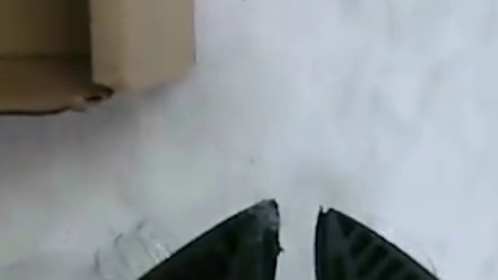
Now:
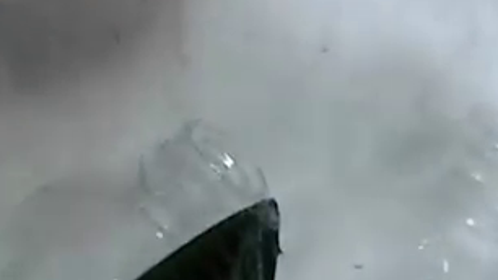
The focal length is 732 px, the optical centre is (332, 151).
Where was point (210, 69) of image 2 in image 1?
[158, 171]
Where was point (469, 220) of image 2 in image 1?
out of view
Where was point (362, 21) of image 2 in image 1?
[284, 141]
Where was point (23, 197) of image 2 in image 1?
out of view
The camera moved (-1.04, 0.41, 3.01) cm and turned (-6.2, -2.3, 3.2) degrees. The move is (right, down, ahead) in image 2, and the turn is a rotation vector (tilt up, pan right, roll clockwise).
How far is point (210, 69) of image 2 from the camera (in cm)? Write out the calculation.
Same point in image 1: (158, 171)
Lens distortion: small
With the camera's turn undone = (158, 171) rotated by (6.2, 2.3, -3.2) degrees = (188, 101)
Disparity in y = 101 - 69 = 32 px
Pixels from centre = 101 - 151 = -50 px
Depth = (focal length * move down - pixels from centre * move ahead) / disparity = (732 * 0.41 - (-50) * 3.01) / 32 = (300.12 - (-150.5)) / 32 = 450.62 / 32 = 14.1 cm
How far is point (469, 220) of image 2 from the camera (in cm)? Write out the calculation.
Same point in image 1: out of view, so can't triangulate
Depth: about 14.5 cm
